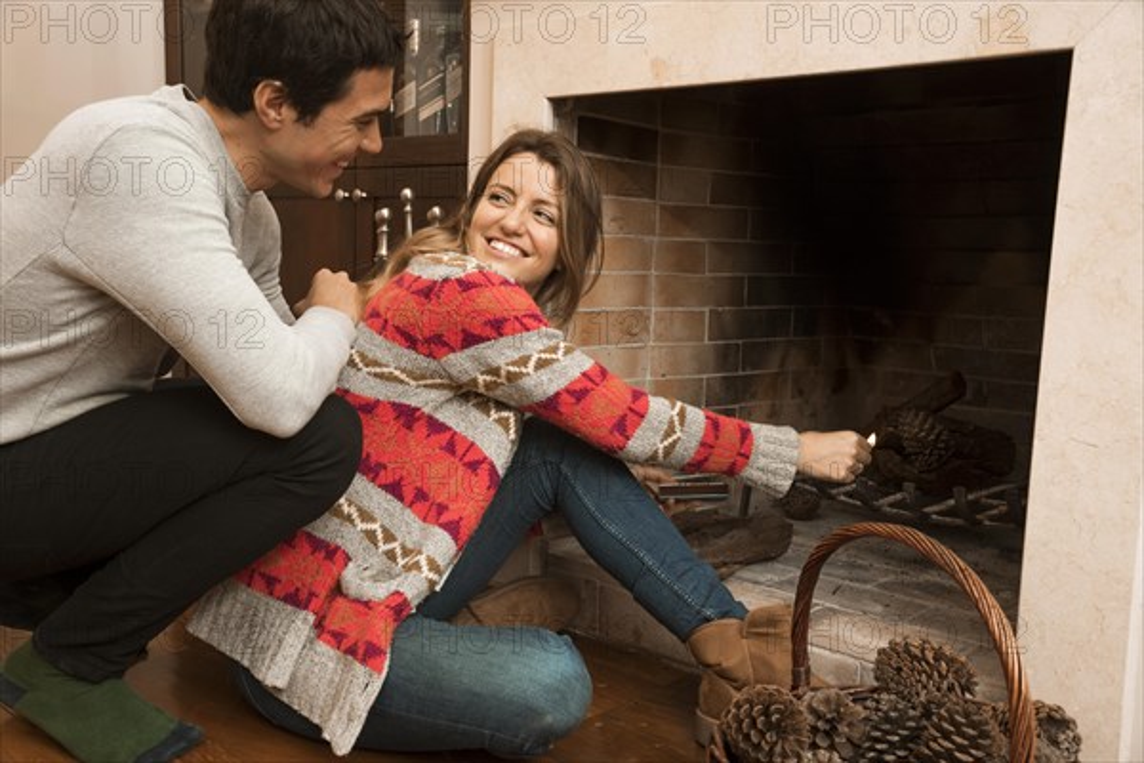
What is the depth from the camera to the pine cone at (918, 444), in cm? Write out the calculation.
Edges: (873, 444), (953, 444)
True span across the view ~ 13.1 cm
Span in pixels = 953 - 873 = 80 px
Focal length ~ 1110 px
Distance = focal length * true span / span in pixels = 1110 * 13.1 / 80 = 181.8 cm
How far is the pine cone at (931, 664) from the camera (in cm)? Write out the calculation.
Edges: (872, 670), (974, 670)
True span across the view ~ 10.7 cm
Span in pixels = 974 - 872 = 102 px
Distance = focal length * true span / span in pixels = 1110 * 10.7 / 102 = 116.4 cm
